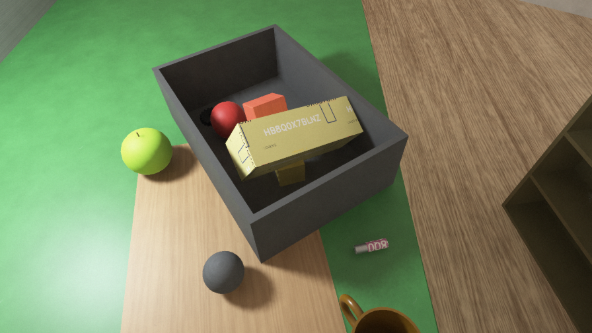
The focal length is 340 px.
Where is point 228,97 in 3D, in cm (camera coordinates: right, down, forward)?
(-14.6, -14.9, 74.2)

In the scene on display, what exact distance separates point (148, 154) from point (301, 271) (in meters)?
0.313

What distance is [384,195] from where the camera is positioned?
57.9 centimetres

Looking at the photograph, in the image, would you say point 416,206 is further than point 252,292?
Yes

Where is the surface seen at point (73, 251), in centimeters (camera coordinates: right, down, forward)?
(-34.6, 13.2, 53.3)

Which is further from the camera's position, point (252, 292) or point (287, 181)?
point (287, 181)

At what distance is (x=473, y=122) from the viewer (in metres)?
1.838

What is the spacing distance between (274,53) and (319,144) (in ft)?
1.028

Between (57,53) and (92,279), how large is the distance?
66.1 centimetres

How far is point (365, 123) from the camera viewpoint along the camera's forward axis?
562 millimetres

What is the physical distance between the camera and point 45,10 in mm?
1008

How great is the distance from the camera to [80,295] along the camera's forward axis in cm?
49.0

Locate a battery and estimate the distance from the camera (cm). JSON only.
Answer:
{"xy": [370, 246], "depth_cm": 50.8}

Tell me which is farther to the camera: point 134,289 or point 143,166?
point 143,166

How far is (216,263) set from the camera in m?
0.452

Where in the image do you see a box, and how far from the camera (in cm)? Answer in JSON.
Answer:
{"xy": [291, 137], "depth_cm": 50.3}

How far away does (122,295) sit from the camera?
0.488 m

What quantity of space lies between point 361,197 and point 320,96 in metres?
0.218

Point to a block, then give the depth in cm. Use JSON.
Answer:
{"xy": [265, 106], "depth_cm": 54.1}

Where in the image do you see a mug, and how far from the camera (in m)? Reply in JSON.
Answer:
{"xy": [376, 318], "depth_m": 0.412}

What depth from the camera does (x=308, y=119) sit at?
525mm
